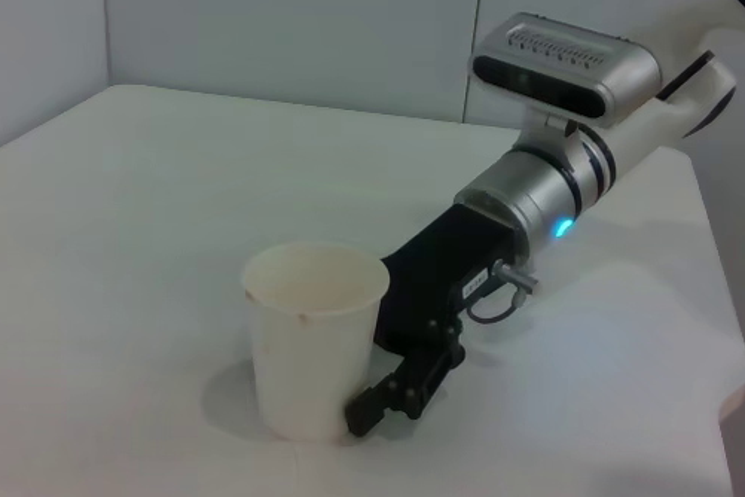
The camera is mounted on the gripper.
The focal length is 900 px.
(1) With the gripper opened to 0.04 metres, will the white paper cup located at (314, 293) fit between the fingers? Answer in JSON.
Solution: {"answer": false}
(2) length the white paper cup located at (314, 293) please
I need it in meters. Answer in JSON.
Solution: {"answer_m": 0.095}
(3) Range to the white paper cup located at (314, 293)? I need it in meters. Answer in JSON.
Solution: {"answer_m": 0.451}
